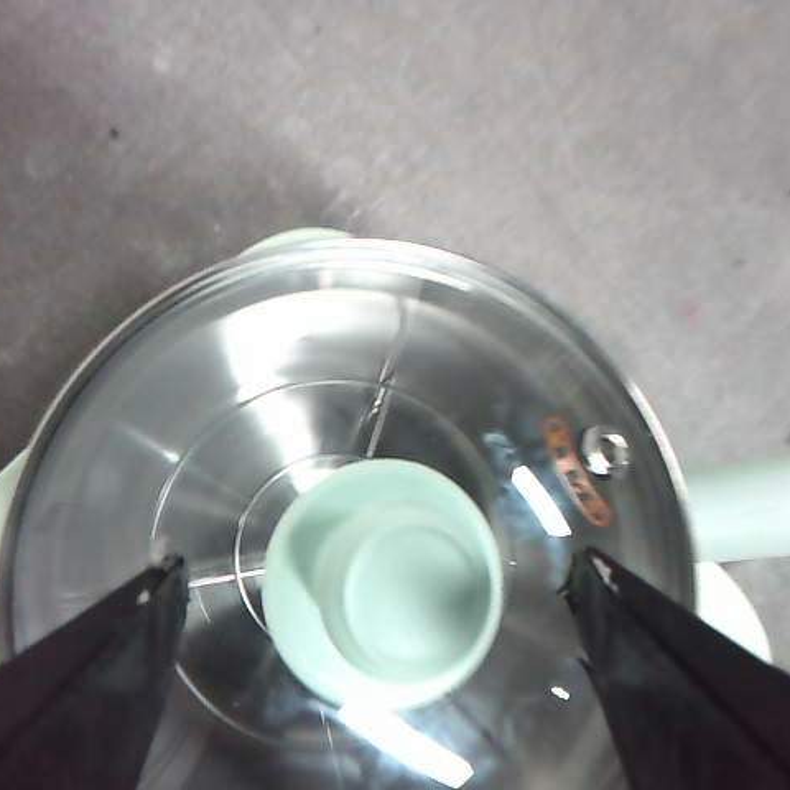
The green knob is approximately 0.048 m in width.
